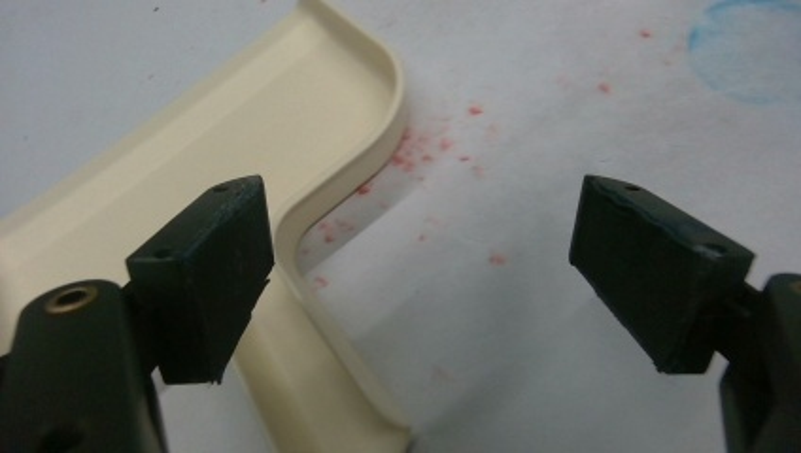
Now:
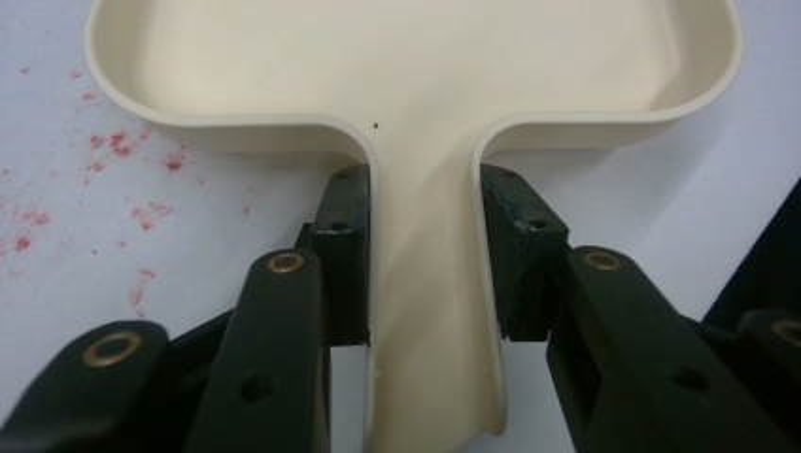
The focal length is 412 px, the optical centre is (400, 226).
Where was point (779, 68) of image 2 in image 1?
out of view
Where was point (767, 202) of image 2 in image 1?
out of view
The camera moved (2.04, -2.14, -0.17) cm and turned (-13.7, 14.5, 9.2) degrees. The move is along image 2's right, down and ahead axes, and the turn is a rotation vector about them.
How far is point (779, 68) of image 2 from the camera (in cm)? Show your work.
Match in image 1: out of view, so can't triangulate
Depth ≈ 13.8 cm
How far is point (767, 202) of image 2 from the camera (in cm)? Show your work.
Match in image 1: out of view, so can't triangulate
Depth ≈ 13.2 cm
